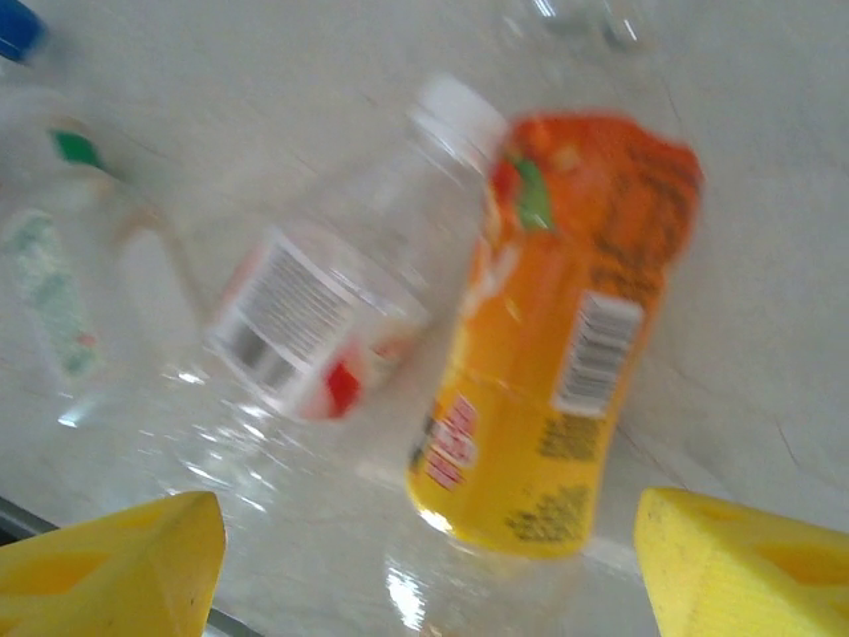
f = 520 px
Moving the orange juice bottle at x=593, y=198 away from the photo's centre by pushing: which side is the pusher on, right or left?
left

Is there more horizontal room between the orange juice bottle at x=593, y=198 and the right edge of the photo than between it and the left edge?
no

